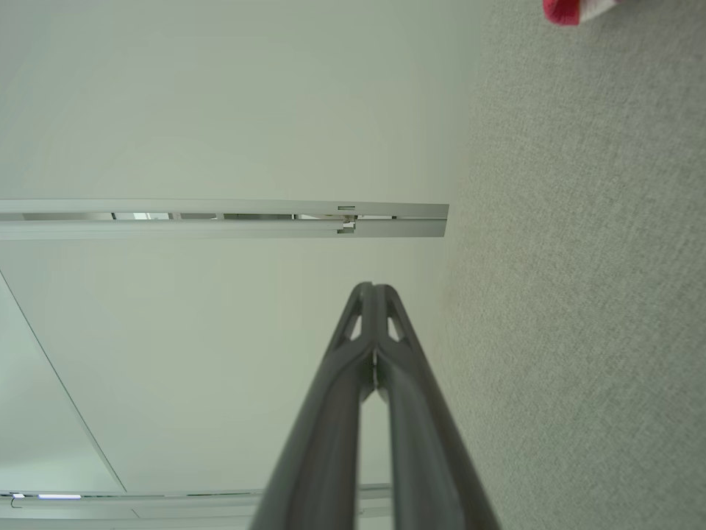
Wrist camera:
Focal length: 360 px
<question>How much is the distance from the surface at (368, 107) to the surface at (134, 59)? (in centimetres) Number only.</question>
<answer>26.9</answer>
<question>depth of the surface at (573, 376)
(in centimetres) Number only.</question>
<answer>19.2</answer>
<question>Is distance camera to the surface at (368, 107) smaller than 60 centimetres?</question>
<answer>yep</answer>
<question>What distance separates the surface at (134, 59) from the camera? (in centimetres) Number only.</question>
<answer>40.5</answer>
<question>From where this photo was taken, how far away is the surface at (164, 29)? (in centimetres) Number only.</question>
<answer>39.7</answer>
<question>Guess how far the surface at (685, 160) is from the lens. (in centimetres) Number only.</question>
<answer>12.8</answer>
